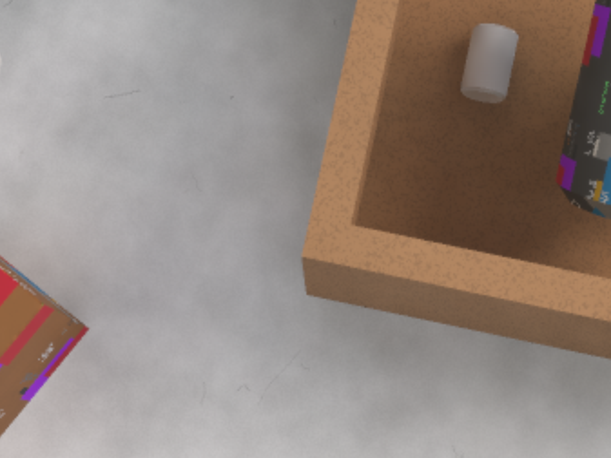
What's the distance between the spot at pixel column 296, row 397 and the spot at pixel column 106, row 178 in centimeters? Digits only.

12

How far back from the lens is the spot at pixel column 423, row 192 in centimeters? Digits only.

63

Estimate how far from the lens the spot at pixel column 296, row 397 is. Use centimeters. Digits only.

62

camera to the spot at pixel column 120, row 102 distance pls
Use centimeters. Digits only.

64

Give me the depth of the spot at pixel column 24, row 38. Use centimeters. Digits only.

64

